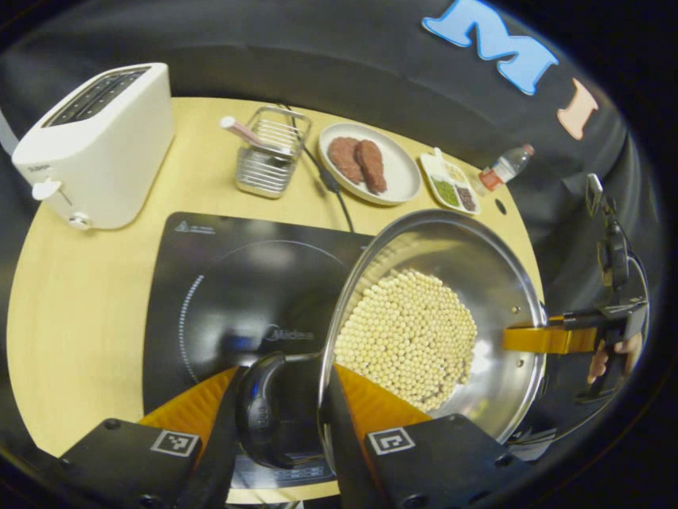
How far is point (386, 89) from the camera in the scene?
421 millimetres

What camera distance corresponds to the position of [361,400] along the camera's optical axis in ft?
0.334

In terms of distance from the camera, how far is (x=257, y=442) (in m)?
0.085

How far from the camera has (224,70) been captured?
0.322 m

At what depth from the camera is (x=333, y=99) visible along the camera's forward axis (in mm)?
436

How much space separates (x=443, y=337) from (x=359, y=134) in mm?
397

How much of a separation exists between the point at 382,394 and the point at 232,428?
0.235 ft

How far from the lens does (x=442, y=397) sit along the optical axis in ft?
0.697

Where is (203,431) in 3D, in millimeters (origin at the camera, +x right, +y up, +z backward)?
(-46, -78, -64)

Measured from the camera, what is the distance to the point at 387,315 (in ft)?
0.711

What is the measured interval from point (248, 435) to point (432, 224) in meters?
0.205

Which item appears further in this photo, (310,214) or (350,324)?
(310,214)

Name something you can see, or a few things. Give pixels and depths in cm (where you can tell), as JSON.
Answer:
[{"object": "toaster", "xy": [100, 147]}, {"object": "pot", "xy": [434, 319], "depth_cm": 24.1}, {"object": "wire basket", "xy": [270, 154]}, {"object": "induction cooktop", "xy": [239, 303]}]

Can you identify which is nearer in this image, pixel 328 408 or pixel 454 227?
pixel 328 408

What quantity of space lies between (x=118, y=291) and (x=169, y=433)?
20.4cm

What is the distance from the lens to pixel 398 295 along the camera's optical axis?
0.756 ft

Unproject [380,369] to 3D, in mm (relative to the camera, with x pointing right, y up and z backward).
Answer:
(40, -107, -192)

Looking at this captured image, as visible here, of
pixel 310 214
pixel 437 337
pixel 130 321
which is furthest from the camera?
pixel 310 214
